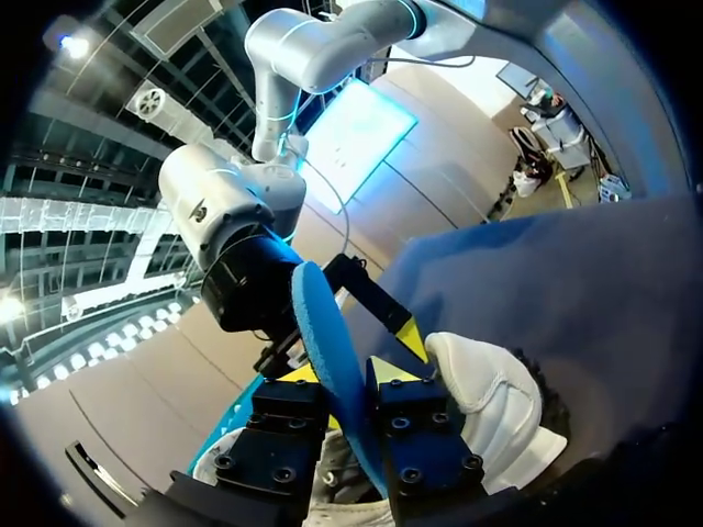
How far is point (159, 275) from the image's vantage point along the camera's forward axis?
4.491 meters

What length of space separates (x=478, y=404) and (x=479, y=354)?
2.6cm

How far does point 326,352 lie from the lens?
0.284 ft

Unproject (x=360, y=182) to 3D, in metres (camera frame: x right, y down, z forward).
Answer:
(0.088, -0.688, 1.769)

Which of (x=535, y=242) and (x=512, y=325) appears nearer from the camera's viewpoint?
(x=512, y=325)

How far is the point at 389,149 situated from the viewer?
1623mm

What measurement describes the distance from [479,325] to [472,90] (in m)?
3.007

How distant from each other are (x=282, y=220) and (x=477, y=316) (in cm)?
29.9

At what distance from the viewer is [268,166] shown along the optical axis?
30.9 cm

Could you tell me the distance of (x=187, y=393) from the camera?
1525 millimetres

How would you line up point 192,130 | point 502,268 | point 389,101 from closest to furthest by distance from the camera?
point 502,268
point 389,101
point 192,130

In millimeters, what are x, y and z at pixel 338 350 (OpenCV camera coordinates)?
(-4, 33, 91)

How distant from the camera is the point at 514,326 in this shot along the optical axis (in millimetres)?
196

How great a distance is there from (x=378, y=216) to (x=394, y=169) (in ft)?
1.538

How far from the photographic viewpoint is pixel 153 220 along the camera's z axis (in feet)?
10.982

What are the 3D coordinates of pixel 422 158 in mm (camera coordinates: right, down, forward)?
(684, -1040, 1943)

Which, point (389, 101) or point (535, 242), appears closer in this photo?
point (535, 242)

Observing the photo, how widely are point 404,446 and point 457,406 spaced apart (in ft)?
0.153

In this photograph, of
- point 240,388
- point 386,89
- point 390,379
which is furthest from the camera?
point 240,388

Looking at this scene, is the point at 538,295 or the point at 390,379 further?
the point at 538,295

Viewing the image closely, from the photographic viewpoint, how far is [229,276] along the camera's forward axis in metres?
0.122

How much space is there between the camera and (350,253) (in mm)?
2166

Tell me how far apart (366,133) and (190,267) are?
5683 millimetres
